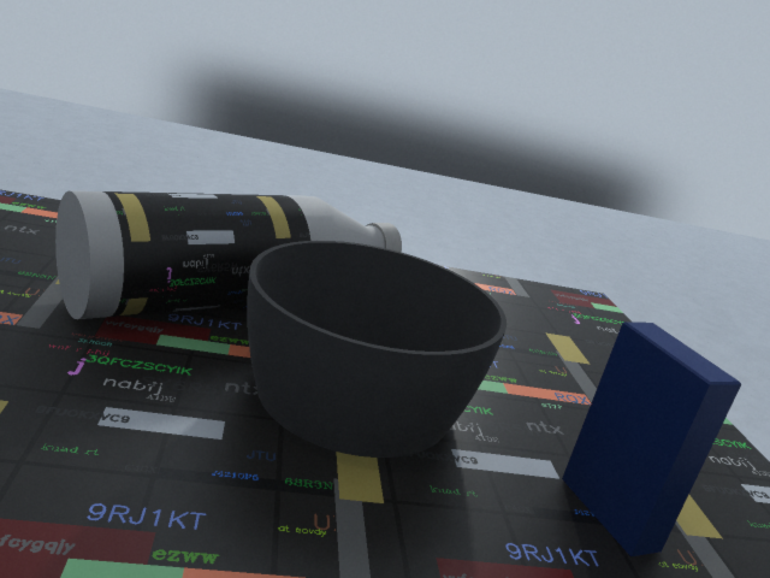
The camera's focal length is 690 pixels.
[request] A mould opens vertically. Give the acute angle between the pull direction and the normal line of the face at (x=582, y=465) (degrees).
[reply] 90
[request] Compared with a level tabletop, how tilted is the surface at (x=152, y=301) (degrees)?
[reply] 62
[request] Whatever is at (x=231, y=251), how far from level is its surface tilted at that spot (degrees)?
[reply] 67
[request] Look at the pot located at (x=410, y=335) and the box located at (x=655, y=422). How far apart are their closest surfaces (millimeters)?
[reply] 44
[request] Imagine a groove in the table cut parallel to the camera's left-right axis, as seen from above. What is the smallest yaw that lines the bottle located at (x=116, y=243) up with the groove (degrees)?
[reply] 37
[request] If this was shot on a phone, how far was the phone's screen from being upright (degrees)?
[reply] 22
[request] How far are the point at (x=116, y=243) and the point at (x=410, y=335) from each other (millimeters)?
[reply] 157
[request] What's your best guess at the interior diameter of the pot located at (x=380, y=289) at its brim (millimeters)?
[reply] 115
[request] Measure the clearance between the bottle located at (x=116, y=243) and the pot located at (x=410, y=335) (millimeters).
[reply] 22
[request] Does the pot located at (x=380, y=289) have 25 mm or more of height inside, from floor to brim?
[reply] Yep
